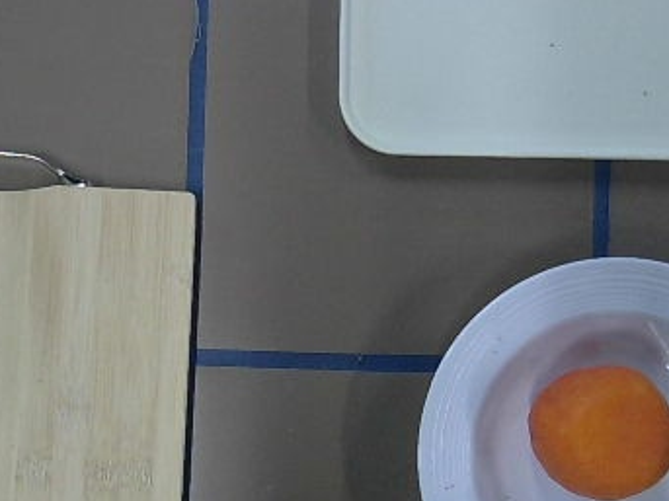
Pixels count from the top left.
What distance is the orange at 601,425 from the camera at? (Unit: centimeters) 47.9 cm
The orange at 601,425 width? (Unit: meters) 0.072 m
